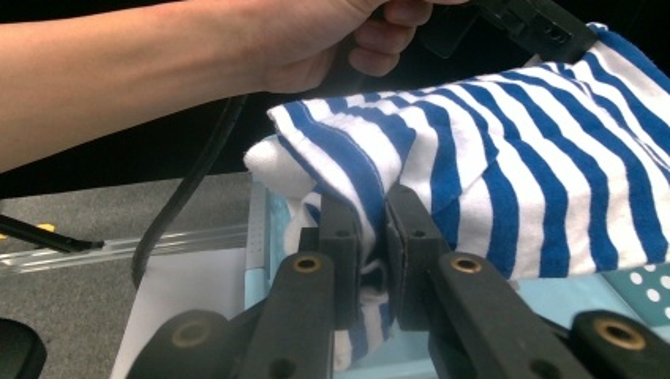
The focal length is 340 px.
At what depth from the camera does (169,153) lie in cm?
122.5

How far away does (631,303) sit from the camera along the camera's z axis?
0.860ft

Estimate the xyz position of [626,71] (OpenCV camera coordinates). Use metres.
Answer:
(0.147, -0.059, 0.172)

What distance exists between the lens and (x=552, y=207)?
0.114 meters

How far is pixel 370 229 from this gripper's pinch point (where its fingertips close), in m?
0.018

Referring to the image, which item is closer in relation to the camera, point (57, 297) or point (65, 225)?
point (57, 297)

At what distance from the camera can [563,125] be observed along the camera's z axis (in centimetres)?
14.7

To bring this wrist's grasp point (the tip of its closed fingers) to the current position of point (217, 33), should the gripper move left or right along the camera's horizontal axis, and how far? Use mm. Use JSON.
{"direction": "left", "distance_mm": 71}

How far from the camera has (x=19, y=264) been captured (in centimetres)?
113.2

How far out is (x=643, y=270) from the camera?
0.254 m

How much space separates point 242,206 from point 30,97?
1.135 metres

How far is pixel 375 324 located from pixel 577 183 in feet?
0.284

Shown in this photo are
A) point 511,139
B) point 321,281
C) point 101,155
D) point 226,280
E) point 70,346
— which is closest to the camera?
point 321,281

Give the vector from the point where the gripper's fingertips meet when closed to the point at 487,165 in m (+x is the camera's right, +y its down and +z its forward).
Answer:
(0.045, -0.015, 0.009)

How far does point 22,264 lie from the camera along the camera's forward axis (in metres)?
1.132

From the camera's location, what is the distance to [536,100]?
0.157 meters

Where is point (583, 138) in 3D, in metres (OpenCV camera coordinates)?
(0.103, -0.021, 0.141)

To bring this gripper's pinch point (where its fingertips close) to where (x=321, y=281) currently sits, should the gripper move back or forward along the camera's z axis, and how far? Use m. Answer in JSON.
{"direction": "back", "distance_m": 0.048}

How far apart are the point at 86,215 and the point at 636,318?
159.1 cm

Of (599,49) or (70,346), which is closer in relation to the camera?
(599,49)

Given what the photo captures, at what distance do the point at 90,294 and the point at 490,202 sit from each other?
127.6 cm

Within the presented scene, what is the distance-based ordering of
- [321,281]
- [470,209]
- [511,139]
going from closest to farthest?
1. [321,281]
2. [470,209]
3. [511,139]

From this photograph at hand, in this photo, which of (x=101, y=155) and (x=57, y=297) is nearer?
(x=57, y=297)

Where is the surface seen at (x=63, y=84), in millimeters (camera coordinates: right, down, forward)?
(-140, -54, 176)

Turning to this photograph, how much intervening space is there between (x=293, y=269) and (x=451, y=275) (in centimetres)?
3.1

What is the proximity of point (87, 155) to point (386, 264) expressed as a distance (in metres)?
1.408

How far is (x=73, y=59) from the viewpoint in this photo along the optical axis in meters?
0.173
